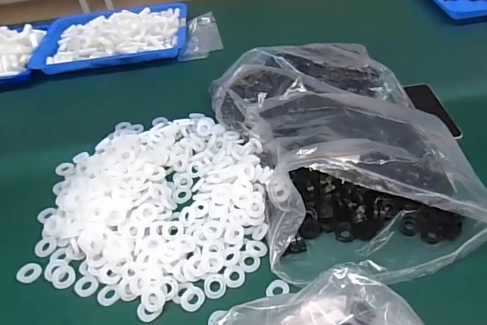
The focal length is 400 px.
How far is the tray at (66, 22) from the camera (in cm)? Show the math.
Opposite edges: (34, 52), (186, 32)
Physical size ≈ 36.9 cm
Size in the image = √((186 - 34)² + (52 - 32)²) = 153 px
Distance from the camera = focal length × physical size / size in the image = 400 × 36.9 / 153 = 96.5 cm
